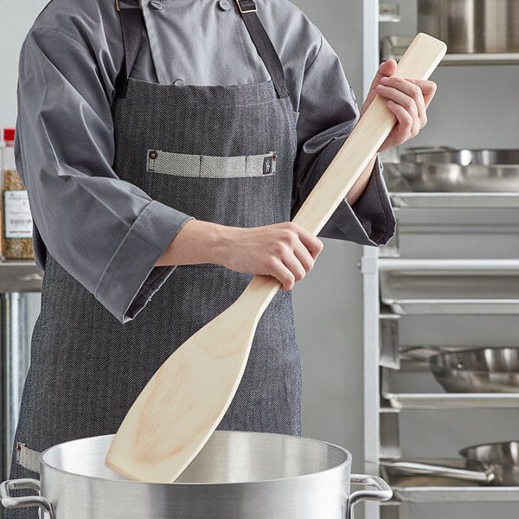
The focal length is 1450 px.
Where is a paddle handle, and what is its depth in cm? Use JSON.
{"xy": [354, 157], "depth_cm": 222.2}
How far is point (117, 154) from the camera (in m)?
2.527
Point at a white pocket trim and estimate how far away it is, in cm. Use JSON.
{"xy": [211, 165], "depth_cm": 255.2}
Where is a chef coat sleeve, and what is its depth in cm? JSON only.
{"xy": [85, 177], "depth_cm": 226.0}
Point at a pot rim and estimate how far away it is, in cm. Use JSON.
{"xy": [214, 485], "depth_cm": 174.6}
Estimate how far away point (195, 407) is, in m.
1.954
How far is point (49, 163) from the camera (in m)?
2.293
